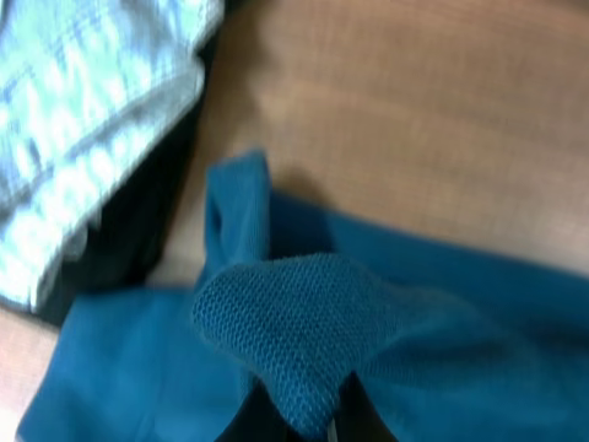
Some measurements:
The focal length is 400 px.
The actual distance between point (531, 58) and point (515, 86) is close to 22 millimeters.
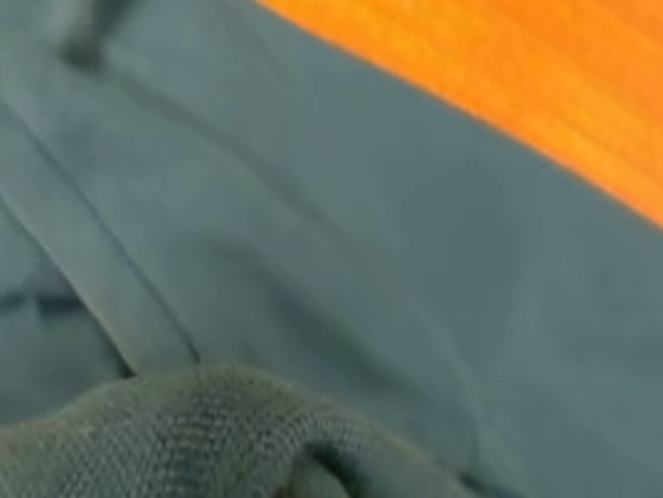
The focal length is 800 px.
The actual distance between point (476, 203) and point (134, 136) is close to 153 millimeters.
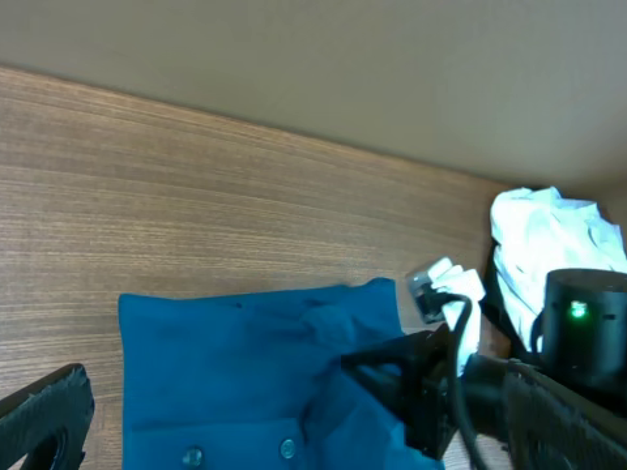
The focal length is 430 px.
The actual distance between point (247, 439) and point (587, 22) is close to 477 millimeters.
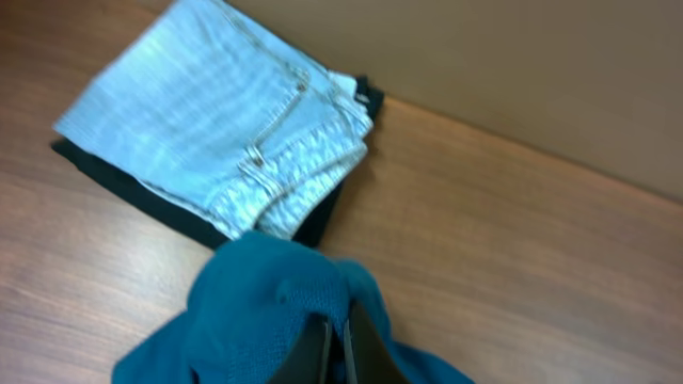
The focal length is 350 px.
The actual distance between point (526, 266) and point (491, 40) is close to 263 millimeters.
